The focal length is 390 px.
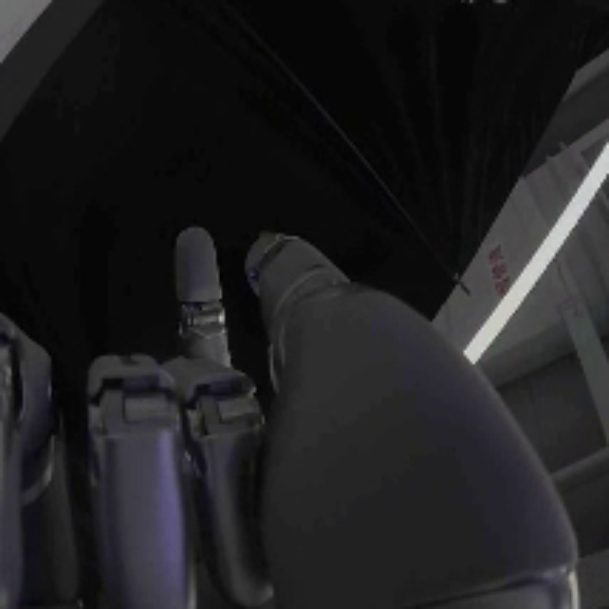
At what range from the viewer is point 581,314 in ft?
6.650

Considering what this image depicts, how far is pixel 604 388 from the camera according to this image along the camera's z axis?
5.817 feet

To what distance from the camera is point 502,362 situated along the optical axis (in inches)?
94.69

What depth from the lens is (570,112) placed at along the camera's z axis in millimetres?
2699

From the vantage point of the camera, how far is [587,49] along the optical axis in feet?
3.540

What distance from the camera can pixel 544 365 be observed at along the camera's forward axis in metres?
2.318
